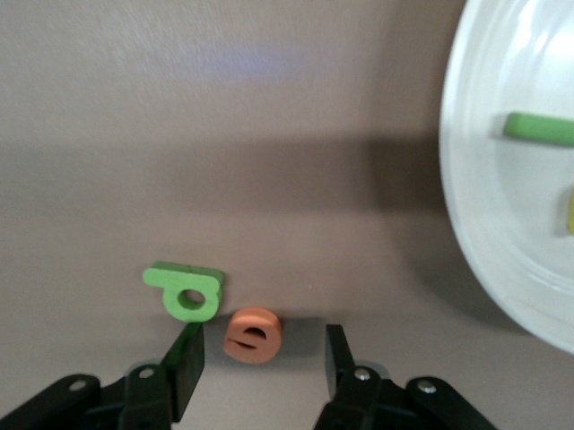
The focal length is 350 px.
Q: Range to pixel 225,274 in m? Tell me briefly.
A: Roughly 0.153 metres.
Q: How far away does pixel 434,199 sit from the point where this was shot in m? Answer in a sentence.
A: It's about 0.140 metres away.
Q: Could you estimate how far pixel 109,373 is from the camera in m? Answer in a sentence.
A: Its depth is about 0.170 metres.
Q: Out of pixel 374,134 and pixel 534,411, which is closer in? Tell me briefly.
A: Pixel 374,134.
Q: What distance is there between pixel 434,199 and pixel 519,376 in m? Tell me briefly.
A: About 0.104 metres apart.
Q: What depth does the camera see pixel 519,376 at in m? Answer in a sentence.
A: It's about 0.167 metres away.
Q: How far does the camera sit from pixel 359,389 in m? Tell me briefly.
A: Close to 0.106 metres.
